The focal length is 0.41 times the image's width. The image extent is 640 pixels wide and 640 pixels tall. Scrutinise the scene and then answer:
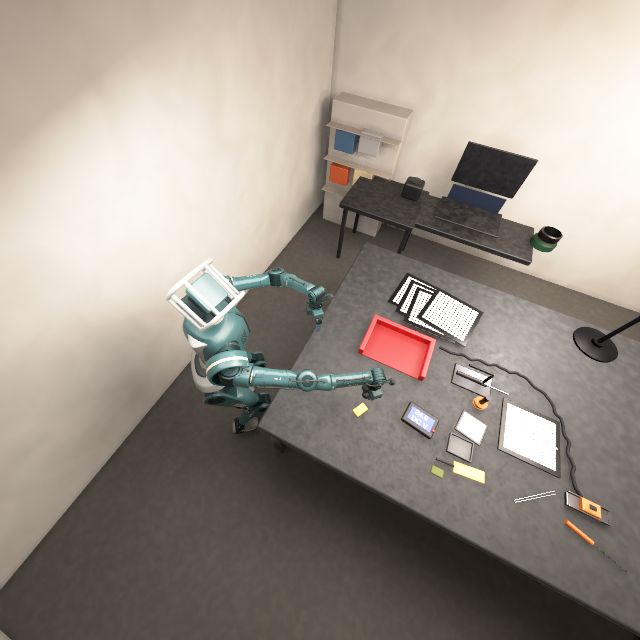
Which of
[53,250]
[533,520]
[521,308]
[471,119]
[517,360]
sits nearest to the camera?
[53,250]

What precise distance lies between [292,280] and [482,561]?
209.4 cm

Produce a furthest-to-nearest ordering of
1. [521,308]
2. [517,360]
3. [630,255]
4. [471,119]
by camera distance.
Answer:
[630,255] > [471,119] > [521,308] > [517,360]

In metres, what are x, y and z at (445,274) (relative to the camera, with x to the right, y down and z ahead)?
(0.936, -0.339, 2.132)

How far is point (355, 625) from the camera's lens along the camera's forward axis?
1.595m

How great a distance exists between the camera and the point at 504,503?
1326 mm

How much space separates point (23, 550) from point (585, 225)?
4816 mm

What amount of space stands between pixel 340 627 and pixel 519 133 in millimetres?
3707

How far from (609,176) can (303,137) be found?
259.8cm

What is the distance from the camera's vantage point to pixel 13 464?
53.87 inches

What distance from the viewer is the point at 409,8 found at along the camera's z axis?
7.024ft

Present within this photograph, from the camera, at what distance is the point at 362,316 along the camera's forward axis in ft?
6.130

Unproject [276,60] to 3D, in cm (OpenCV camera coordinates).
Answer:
(-29.1, -173.7, 191.5)

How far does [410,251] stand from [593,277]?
1863 mm

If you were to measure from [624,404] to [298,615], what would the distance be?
220.5 cm

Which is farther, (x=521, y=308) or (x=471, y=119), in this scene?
(x=471, y=119)

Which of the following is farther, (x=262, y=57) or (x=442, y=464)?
(x=262, y=57)

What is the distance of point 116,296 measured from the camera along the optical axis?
1517 mm

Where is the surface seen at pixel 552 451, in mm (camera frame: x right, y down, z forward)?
(1186, 671, 1460)

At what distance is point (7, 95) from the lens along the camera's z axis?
885 mm

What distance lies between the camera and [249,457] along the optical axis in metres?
2.030

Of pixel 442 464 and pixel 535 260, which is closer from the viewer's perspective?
pixel 442 464

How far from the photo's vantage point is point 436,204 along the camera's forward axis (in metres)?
2.680
